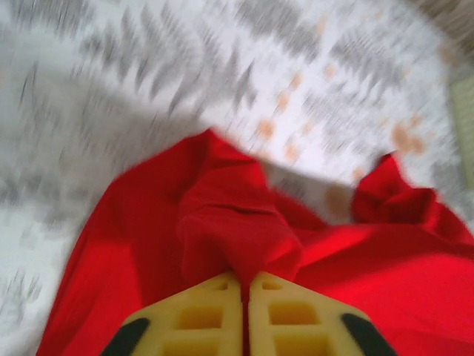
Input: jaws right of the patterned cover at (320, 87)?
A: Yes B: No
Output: B: No
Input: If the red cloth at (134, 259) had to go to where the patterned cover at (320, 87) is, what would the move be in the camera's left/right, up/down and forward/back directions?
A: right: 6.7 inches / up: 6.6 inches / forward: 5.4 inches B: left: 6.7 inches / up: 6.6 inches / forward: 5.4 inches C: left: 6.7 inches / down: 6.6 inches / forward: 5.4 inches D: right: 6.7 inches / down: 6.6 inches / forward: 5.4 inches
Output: A: right: 6.7 inches / up: 6.6 inches / forward: 5.4 inches
